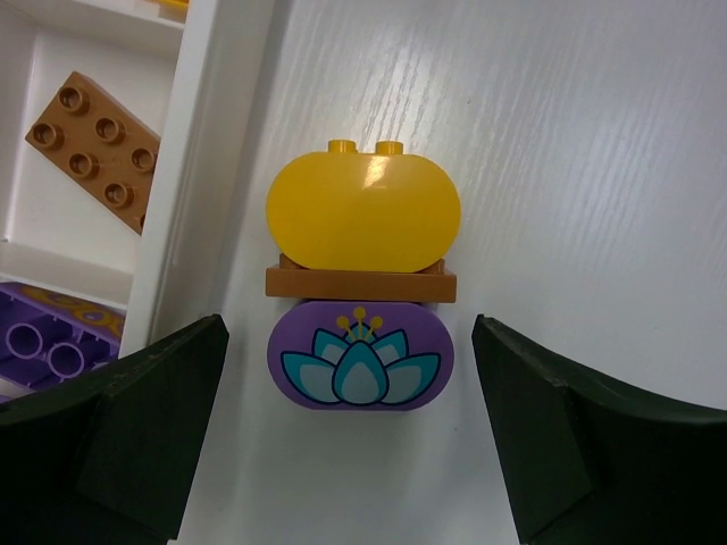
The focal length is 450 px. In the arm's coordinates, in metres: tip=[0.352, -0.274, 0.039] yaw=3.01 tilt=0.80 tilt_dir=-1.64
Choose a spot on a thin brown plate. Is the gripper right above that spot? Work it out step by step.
Thin brown plate: pixel (360, 283)
Where the gripper would land: (347, 328)
Gap right in the image ≈ 0.004 m
Gap up in the image ≈ 0.015 m
Image right, in the arm's axes = (cos(yaw), sin(yaw)) = (cos(3.01), sin(3.01)) = (-0.991, 0.131)
Image up, in the arm's axes = (-sin(yaw), cos(yaw)) = (-0.131, -0.991)
Move = gap right · image right + gap up · image up = 0.004 · (-0.991, 0.131) + 0.015 · (-0.131, -0.991) = (-0.006, -0.014) m
Target = tip + move = (0.352, -0.274) + (-0.006, -0.014) = (0.346, -0.288) m
Distance to move = √((-0.006)² + (-0.014)²) = 0.015 m
Lined up (within 0.02 m)? 0.015 < 0.02, so yes
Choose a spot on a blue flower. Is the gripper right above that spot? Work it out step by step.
Blue flower: pixel (360, 366)
Where the gripper would land: (347, 328)
Gap right in the image ≈ 0.004 m
Gap up in the image ≈ -0.013 m
Image right, in the arm's axes = (cos(yaw), sin(yaw)) = (cos(3.01), sin(3.01)) = (-0.991, 0.131)
Image up, in the arm's axes = (-sin(yaw), cos(yaw)) = (-0.131, -0.991)
Move = gap right · image right + gap up · image up = 0.004 · (-0.991, 0.131) + (-0.013) · (-0.131, -0.991) = (-0.002, 0.013) m
Target = tip + move = (0.352, -0.274) + (-0.002, 0.013) = (0.350, -0.261) m
Distance to move = √((-0.002)² + 0.013²) = 0.013 m
Lined up (within 0.02 m)? 0.013 < 0.02, so yes
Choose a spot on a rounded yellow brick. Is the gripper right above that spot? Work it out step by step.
Rounded yellow brick: pixel (364, 209)
Where the gripper would land: (347, 328)
Gap right in the image ≈ 0.006 m
Gap up in the image ≈ 0.039 m
Image right, in the arm's axes = (cos(yaw), sin(yaw)) = (cos(3.01), sin(3.01)) = (-0.991, 0.131)
Image up, in the arm's axes = (-sin(yaw), cos(yaw)) = (-0.131, -0.991)
Move = gap right · image right + gap up · image up = 0.006 · (-0.991, 0.131) + 0.039 · (-0.131, -0.991) = (-0.011, -0.038) m
Target = tip + move = (0.352, -0.274) + (-0.011, -0.038) = (0.341, -0.312) m
Distance to move = √((-0.011)² + (-0.038)²) = 0.040 m
Lined up (within 0.02 m)? 0.040 ≥ 0.02, so no
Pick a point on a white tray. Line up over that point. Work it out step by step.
White tray: pixel (210, 149)
Where the gripper would land: (347, 328)
Gap right in the image ≈ -0.039 m
Gap up in the image ≈ 0.056 m
Image right, in the arm's axes = (cos(yaw), sin(yaw)) = (cos(3.01), sin(3.01)) = (-0.991, 0.131)
Image up, in the arm's axes = (-sin(yaw), cos(yaw)) = (-0.131, -0.991)
Move = gap right · image right + gap up · image up = -0.039 · (-0.991, 0.131) + 0.056 · (-0.131, -0.991) = (0.031, -0.061) m
Target = tip + move = (0.352, -0.274) + (0.031, -0.061) = (0.383, -0.335) m
Distance to move = √(0.031² + (-0.061)²) = 0.068 m
Lined up already (within 0.02 m)? 0.068 ≥ 0.02, so no
